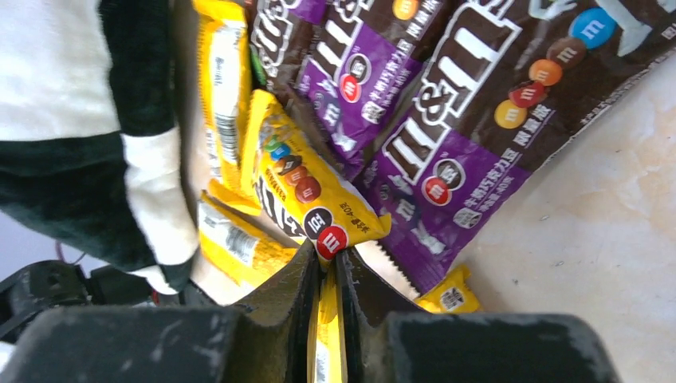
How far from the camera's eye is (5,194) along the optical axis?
24.7 cm

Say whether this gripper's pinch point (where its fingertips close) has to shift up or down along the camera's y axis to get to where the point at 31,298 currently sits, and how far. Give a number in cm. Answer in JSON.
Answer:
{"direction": "down", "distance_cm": 8.9}

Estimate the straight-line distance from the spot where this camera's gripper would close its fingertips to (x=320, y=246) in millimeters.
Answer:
23

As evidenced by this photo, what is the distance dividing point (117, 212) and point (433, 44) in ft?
0.933

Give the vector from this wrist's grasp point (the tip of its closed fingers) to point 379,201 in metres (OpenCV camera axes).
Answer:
(0.023, -0.017, 0.008)

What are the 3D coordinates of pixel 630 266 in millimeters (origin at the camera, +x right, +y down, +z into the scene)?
(94, 23, 109)

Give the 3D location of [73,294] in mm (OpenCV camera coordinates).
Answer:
(-292, 110, 376)

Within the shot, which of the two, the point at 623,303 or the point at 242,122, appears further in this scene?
the point at 242,122

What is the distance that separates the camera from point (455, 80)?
0.364 feet

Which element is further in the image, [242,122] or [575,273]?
[242,122]

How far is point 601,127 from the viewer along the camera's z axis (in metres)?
0.106

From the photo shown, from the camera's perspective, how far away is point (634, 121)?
0.329ft

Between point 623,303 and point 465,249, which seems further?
point 465,249

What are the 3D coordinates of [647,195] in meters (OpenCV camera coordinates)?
(0.093, 0.000, 0.102)

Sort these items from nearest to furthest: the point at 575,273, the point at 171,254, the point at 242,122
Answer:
1. the point at 575,273
2. the point at 242,122
3. the point at 171,254

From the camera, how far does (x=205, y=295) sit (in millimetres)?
369

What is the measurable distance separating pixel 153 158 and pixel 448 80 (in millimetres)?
248

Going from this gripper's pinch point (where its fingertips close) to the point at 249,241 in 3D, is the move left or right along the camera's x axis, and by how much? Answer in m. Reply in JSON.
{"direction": "left", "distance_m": 0.057}

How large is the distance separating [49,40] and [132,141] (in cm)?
8.1

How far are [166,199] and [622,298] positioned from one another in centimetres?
31.6

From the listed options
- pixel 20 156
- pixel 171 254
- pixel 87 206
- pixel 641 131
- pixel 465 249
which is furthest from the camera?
pixel 171 254

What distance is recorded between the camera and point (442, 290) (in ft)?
0.475

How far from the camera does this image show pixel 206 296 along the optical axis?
367 millimetres

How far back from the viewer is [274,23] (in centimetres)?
16.3

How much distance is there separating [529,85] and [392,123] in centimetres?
5.3

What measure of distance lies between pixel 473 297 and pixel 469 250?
19 mm

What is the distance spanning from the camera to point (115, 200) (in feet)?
0.933
